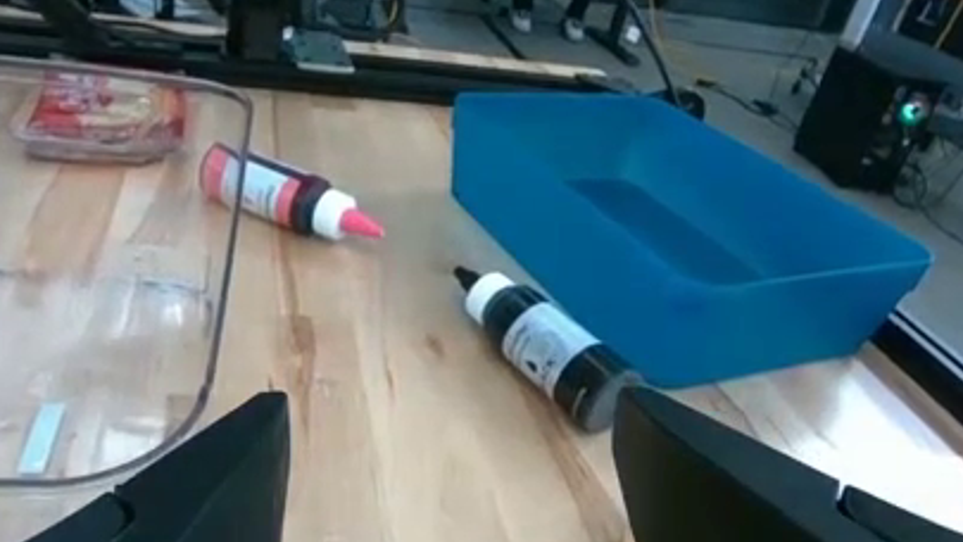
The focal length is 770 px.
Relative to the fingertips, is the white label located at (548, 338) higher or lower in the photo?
higher
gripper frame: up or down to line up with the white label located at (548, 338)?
down
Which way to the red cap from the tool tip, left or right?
left
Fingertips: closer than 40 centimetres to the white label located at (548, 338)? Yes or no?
yes
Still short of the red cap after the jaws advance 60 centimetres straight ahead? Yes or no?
no
